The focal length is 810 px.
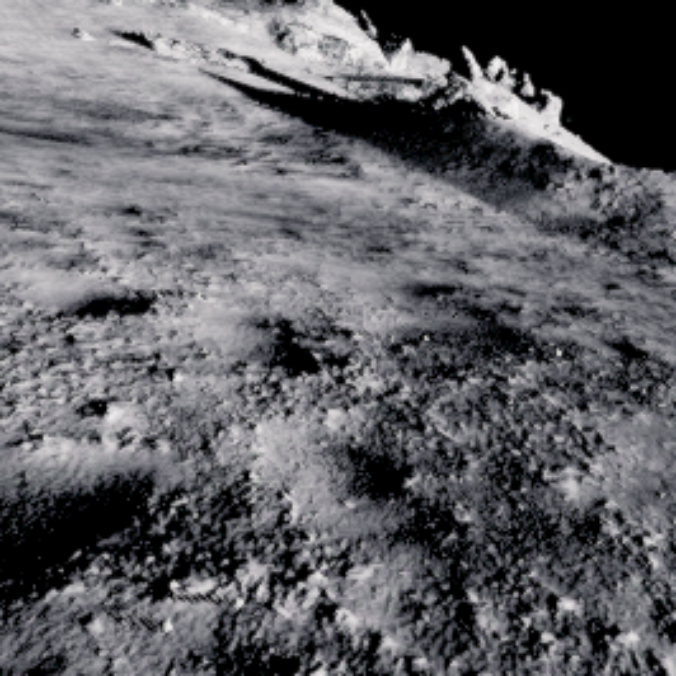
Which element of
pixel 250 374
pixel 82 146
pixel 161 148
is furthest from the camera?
pixel 161 148

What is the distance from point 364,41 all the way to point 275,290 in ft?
176

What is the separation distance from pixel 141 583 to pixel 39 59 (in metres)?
30.1

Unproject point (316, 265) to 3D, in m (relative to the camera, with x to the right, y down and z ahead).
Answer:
(-0.18, -0.70, 7.40)

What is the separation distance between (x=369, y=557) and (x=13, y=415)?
136cm

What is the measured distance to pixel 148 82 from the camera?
31.0 meters

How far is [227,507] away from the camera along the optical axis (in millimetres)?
2798

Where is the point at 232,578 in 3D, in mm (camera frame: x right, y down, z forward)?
(-287, 648, 2425)

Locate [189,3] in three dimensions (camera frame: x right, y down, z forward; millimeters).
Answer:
(-9575, -21709, 50420)

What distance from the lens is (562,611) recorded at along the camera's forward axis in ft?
8.44

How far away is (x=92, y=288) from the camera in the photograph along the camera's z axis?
4.83 m

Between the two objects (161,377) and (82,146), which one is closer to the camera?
(161,377)

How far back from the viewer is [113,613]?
7.08 ft

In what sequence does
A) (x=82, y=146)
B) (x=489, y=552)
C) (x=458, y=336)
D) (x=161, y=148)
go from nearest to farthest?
(x=489, y=552) → (x=458, y=336) → (x=82, y=146) → (x=161, y=148)

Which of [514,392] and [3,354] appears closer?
[3,354]

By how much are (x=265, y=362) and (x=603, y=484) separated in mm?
1775

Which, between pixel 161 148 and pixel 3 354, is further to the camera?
pixel 161 148

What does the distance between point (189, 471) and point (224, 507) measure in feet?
0.80

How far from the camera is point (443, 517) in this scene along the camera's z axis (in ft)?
10.1

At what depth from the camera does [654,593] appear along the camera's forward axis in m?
2.76

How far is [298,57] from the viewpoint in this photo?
161 ft

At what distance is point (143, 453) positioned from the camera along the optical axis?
9.87ft

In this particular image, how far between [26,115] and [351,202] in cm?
860
